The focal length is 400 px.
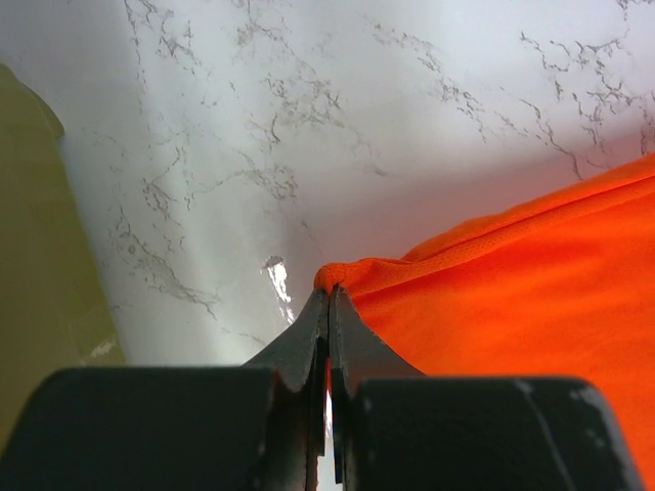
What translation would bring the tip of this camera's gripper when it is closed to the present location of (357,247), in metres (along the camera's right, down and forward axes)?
(0.015, -0.019, 0.074)

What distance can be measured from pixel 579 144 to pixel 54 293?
10.54 inches

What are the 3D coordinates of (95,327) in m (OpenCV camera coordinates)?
(-0.112, 0.038, 0.188)

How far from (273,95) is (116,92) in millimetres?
82

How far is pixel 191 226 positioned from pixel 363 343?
155mm

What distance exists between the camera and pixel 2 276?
141mm

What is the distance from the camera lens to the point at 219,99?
209mm

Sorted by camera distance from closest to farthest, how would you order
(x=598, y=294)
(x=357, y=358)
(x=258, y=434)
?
(x=258, y=434) → (x=357, y=358) → (x=598, y=294)

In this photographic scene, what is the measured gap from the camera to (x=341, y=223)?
8.72 inches

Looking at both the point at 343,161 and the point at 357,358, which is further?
the point at 343,161

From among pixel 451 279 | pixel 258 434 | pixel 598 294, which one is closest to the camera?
pixel 258 434

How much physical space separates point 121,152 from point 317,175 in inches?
4.14

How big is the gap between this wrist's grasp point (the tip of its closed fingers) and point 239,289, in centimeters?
9.2

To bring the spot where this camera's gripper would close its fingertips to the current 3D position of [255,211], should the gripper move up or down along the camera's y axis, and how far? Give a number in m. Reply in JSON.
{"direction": "up", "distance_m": 0.038}

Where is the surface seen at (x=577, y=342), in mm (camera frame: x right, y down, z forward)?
(138, 54, 224)

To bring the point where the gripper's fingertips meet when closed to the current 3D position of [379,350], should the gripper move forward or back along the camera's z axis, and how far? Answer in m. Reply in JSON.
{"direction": "back", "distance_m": 0.060}

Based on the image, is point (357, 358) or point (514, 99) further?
point (514, 99)

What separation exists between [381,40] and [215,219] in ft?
0.423

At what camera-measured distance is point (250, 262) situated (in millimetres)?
223

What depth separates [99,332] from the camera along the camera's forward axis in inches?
7.47

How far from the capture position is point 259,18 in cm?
20.3

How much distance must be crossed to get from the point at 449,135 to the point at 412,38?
0.054m

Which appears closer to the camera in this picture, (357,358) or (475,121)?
(357,358)

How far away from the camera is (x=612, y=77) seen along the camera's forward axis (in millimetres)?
213

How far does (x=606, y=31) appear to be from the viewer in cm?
20.9

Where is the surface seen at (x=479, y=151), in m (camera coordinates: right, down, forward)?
(0.080, -0.052, 0.218)

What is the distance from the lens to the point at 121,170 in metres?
0.213
